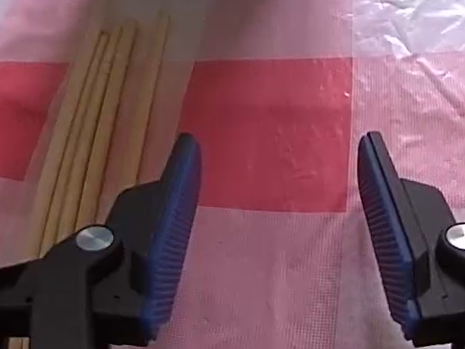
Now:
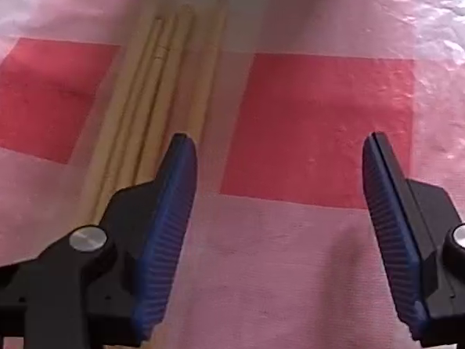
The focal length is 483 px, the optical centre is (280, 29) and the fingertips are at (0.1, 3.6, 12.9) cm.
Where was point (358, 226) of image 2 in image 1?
[298, 230]
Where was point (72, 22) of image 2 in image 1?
[27, 42]
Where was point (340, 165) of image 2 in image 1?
[278, 168]
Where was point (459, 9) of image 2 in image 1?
[400, 2]
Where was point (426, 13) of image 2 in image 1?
[366, 9]
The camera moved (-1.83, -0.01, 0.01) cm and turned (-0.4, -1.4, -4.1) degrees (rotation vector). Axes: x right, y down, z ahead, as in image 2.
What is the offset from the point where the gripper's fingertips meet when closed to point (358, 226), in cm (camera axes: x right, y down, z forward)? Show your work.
Match in image 1: (298, 230)
Lens distortion: too large to triangulate
Estimated depth ≈ 12.5 cm
Right of the camera ≈ 2.2 cm
Down from the camera ≈ 5.4 cm
From the fingertips = (right, down, depth) − fingertips = (2.2, 5.4, 12.5) − (0.1, 3.6, 12.9) = (2.1, 1.8, -0.4) cm
Is that point where the fingertips would close? maybe
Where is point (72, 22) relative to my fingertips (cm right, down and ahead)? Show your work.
Match in image 1: (27, 42)
Lens distortion: too large to triangulate
Estimated depth ≈ 20.0 cm
Right of the camera ≈ -9.2 cm
Down from the camera ≈ -0.3 cm
From the fingertips = (right, down, depth) − fingertips = (-9.2, -0.3, 20.0) − (0.1, 3.6, 12.9) = (-9.3, -3.9, 7.1) cm
Is that point where the fingertips would close? no
